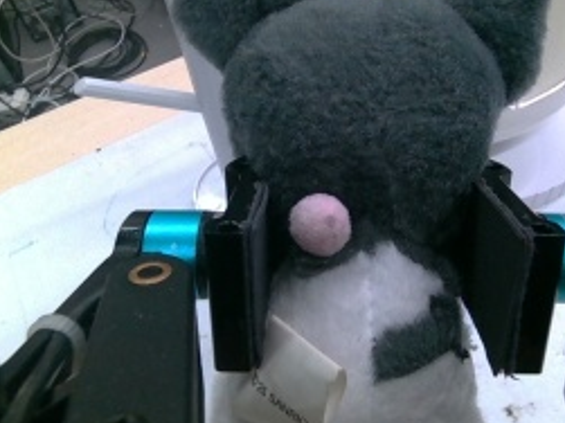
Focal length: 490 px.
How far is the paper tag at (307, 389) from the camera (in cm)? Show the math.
True span ≈ 1.4 cm
Endpoints: (259, 369), (336, 402)
Span in pixels = √((336 - 259)² + (402 - 369)²) = 84 px
Distance = focal length · true span / span in pixels = 490 · 1.4 / 84 = 8.2 cm
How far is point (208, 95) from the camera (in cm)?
18.5
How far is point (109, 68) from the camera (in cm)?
133.6
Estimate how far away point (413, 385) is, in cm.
7.9
